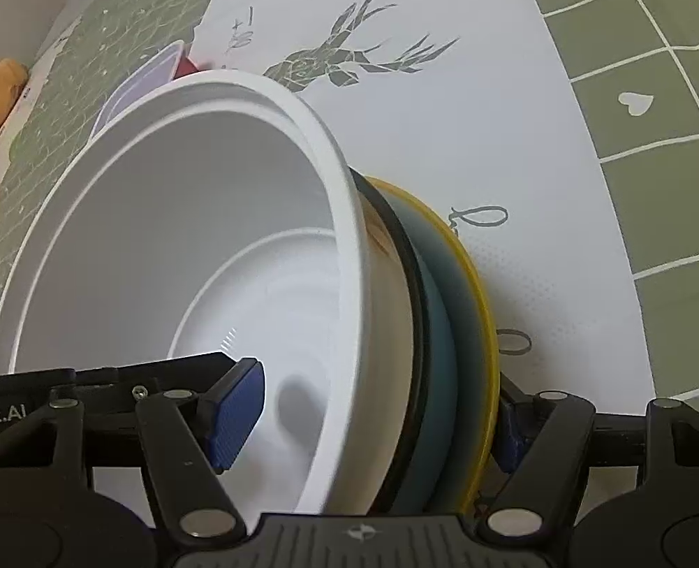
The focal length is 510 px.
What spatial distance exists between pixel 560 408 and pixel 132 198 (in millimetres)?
145

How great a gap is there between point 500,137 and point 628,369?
0.367 feet

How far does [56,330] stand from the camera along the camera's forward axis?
0.172m

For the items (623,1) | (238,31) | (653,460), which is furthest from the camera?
(238,31)

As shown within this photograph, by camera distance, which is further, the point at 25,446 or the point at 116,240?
the point at 116,240

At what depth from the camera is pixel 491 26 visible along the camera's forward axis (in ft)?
0.779

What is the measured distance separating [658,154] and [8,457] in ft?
0.685

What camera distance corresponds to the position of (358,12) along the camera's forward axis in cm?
31.2

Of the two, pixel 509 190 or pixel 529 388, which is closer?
pixel 529 388

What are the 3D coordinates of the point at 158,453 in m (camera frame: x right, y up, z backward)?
(-0.029, -0.026, -0.074)

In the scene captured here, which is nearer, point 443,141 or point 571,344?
point 571,344

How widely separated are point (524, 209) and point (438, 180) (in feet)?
0.143

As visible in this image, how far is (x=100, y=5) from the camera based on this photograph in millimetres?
887

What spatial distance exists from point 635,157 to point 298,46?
24.9cm

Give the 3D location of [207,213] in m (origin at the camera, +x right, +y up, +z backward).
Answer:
(-0.049, 0.024, -0.173)

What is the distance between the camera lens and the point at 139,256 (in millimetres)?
177

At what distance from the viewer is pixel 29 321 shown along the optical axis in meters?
0.167

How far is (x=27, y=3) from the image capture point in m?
1.319

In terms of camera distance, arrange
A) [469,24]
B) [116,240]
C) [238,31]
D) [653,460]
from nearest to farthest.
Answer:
1. [653,460]
2. [116,240]
3. [469,24]
4. [238,31]

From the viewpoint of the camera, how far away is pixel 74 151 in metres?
0.531

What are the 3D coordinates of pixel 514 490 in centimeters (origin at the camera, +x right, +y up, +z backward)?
(2.2, -2.8, -6.4)

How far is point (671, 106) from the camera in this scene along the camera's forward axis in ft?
0.550

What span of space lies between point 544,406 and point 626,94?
0.498 feet
